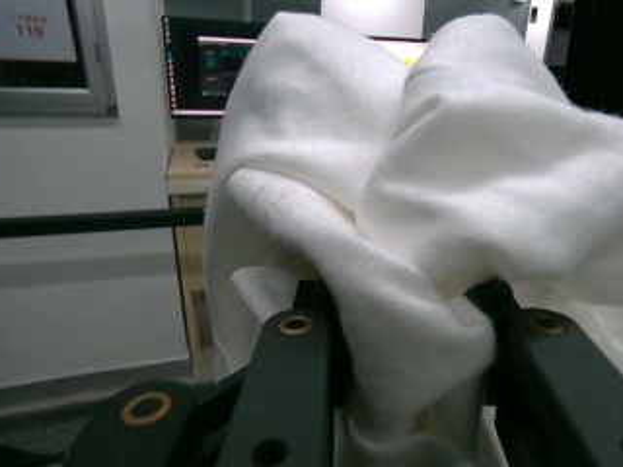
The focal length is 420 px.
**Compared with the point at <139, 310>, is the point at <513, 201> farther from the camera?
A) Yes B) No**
B

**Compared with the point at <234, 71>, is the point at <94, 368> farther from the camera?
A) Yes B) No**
B

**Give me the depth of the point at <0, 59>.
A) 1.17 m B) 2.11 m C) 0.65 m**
A

